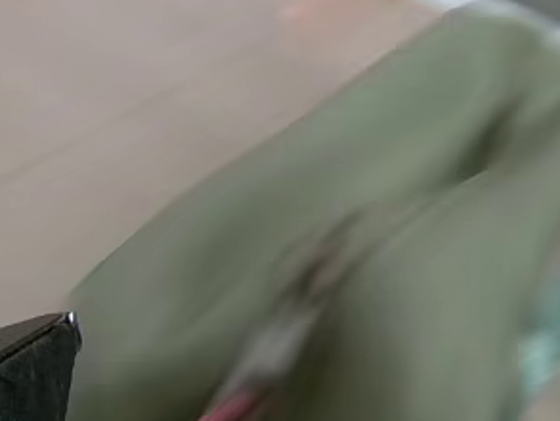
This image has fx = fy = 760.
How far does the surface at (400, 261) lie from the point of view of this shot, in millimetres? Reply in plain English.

The camera is 136 millimetres from the surface at (400, 261).

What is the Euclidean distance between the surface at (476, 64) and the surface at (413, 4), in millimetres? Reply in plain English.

About 530 millimetres.

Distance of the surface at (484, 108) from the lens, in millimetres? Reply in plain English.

Roughly 216 millimetres from the viewpoint.

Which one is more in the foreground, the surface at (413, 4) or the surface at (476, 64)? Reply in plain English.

It's the surface at (476, 64).

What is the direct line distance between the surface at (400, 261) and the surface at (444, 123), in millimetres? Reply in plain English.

The distance is about 79 millimetres.

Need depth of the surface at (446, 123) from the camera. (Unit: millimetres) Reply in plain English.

About 205 millimetres from the camera.

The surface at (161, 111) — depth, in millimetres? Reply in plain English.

Approximately 465 millimetres.

